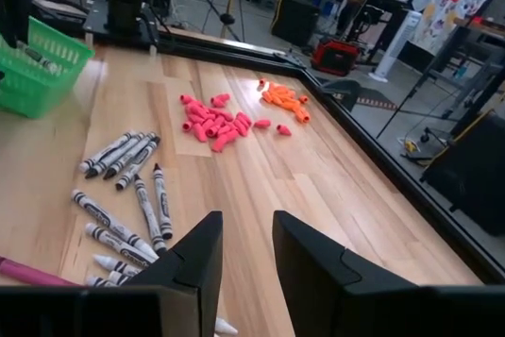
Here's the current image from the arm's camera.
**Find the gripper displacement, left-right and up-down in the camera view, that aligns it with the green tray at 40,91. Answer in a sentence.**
To aim the arm at the green tray at 40,91, jog it 18.9 centimeters to the left and 2.2 centimeters up.

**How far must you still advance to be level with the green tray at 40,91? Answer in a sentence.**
The approach depth from the fingertips to the green tray at 40,91 is about 20.9 centimeters.

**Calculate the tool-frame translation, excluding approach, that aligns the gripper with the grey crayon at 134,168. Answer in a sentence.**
The alignment correction needed for the grey crayon at 134,168 in the tool frame is 9.4 centimeters to the left and 4.6 centimeters down.

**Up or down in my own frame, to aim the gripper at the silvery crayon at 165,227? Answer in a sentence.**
To aim directly at the silvery crayon at 165,227, the end effector must shift, in its own frame, down.

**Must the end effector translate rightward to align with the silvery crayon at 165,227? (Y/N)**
N

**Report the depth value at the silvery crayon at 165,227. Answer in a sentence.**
The silvery crayon at 165,227 appears at a camera distance of 24.6 centimeters.

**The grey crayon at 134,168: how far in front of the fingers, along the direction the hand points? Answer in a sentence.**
The fingertips would draw even with the grey crayon at 134,168 after a forward move of 17.5 centimeters.

